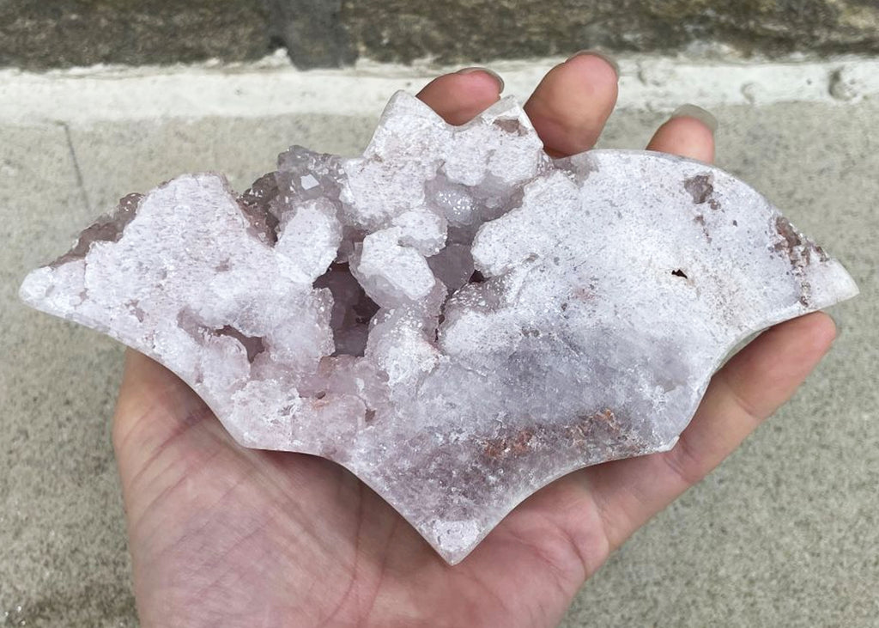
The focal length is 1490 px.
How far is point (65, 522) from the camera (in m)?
0.361
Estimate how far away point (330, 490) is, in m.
0.313
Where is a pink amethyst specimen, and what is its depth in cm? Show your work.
Pixel: (445, 302)
Edge pixels: (21, 296), (851, 290)
Span in the image = √((851 - 21)² + (296 - 290)²) = 830 px
Real span ≈ 16.8 cm
Depth = focal length × real span / span in the image = 1490 × 16.8 / 830 = 30.2 cm
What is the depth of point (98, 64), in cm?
38.3
